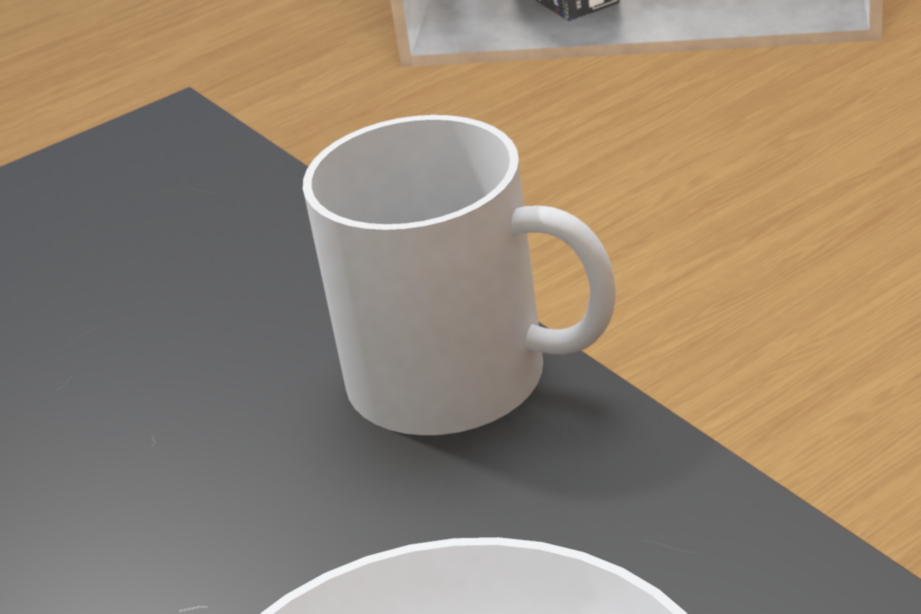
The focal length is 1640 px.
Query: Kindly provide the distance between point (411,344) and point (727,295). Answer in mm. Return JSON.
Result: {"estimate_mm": 1277}
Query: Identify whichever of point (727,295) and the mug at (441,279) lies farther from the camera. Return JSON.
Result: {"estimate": "point (727,295)"}
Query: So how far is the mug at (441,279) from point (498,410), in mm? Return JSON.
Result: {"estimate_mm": 71}
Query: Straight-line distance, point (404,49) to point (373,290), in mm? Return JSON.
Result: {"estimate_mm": 1829}
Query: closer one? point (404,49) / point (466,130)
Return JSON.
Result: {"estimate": "point (466,130)"}
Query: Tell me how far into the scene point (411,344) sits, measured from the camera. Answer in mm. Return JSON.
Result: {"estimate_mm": 623}
